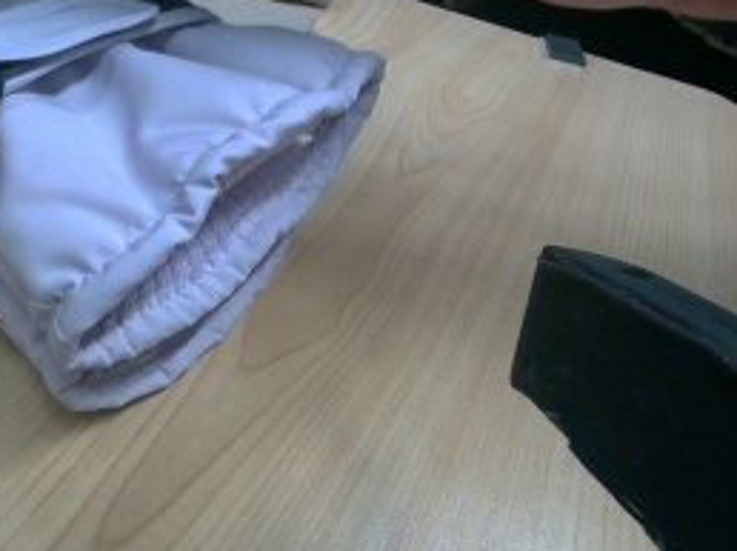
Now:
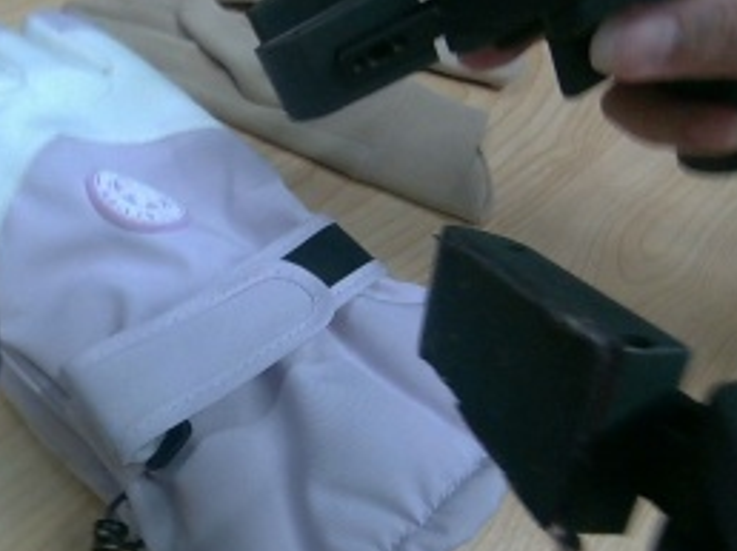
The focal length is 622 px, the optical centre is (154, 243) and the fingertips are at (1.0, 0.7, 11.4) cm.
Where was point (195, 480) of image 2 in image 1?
[16, 122]
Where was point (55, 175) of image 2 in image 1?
out of view
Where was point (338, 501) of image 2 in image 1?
[170, 129]
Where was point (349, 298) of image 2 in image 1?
[177, 17]
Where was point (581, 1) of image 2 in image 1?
out of view
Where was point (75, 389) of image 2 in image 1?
out of view
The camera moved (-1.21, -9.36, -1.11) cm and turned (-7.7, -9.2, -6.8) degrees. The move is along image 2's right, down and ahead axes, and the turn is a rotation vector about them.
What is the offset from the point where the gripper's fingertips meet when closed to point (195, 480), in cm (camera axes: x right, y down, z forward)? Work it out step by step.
Match in image 1: (16, 122)
Lens distortion: small
Corrected for the turn = (16, 122) rotated by (7.7, 9.2, 6.8) degrees = (135, 26)
Disparity in y = 26 - 480 = -454 px
Pixels from centre = 26 - 243 = -217 px
Depth = (focal length * move down - pixels from centre * move ahead) / disparity = (622 * (-9.36) - (-217) * (-1.11)) / (-454) = (-5821.92 - 240.87) / (-454) = -6062.79 / (-454) = 13.4 cm
Right of the camera = (x - centre x) * depth / focal length = (195 - 154) * 13.4 / 622 = 0.9 cm
Down from the camera = (y - centre y) * depth / focal length = (480 - 243) * 13.4 / 622 = 5.1 cm
From the fingertips = (right, down, depth) - fingertips = (0.9, 5.1, 13.4) - (1.0, 0.7, 11.4) = (-0.1, 4.4, 2.0) cm
Between the fingers? no
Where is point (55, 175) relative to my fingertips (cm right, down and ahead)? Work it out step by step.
Match in image 1: out of view, so can't triangulate
Depth ~ 17.3 cm
Right of the camera = (x - centre x) * depth / focal length = (55 - 154) * 17.3 / 622 = -2.8 cm
Down from the camera = (y - centre y) * depth / focal length = (175 - 243) * 17.3 / 622 = -1.9 cm
From the fingertips = (right, down, depth) - fingertips = (-2.8, -1.9, 17.3) - (1.0, 0.7, 11.4) = (-3.8, -2.6, 5.9) cm
Between the fingers? no
